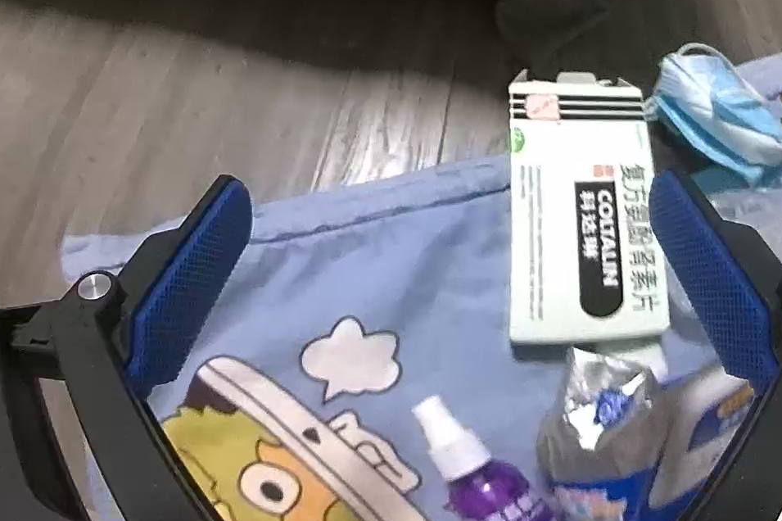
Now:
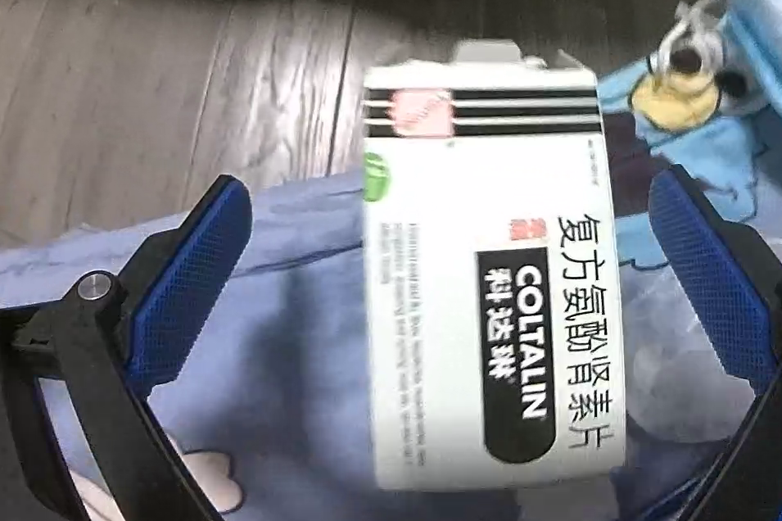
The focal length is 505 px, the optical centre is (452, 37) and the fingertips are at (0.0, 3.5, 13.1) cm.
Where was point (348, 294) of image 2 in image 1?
[492, 219]
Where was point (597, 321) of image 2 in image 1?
[646, 226]
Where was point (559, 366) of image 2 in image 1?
[624, 252]
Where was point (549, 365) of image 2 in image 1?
[618, 251]
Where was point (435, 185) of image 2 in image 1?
[550, 145]
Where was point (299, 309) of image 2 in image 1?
[461, 227]
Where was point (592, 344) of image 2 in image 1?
[643, 240]
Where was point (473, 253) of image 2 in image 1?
[572, 182]
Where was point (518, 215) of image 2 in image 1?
[597, 162]
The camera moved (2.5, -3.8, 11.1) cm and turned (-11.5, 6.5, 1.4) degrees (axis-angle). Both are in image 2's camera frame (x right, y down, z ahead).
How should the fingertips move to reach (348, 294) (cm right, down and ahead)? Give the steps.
Same point in image 1: (492, 219)
Lens distortion: too large to triangulate
Depth by eye ≈ 13.7 cm
Right of the camera ≈ -3.2 cm
Down from the camera ≈ 7.8 cm
From the fingertips = (right, down, depth) − fingertips = (-3.2, 7.8, 13.7) − (0.0, 3.5, 13.1) = (-3.2, 4.3, 0.6) cm
Between the fingers? no
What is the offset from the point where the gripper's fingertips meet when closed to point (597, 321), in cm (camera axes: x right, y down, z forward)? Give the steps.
Same point in image 1: (646, 226)
Lens distortion: large, but it has little effect on this depth
With the camera's turn undone = (646, 226) rotated by (11.5, -6.5, -1.4) degrees = (578, 109)
Parallax in y = 109 − 321 = -212 px
Pixels from centre = 109 − 37 = 72 px
Depth = (focal length × move down − pixels from centre × move ahead) ÷ parallax = (505 × (-3.8) − 72 × 11.1) ÷ (-212) = (-1919 − 799.2) ÷ (-212) = -2718.2 ÷ (-212) = 12.8 cm
Right of the camera ≈ 4.3 cm
Down from the camera ≈ 8.4 cm
From the fingertips = (right, down, depth) − fingertips = (4.3, 8.4, 12.8) − (0.0, 3.5, 13.1) = (4.3, 4.9, -0.3) cm
Between the fingers? no
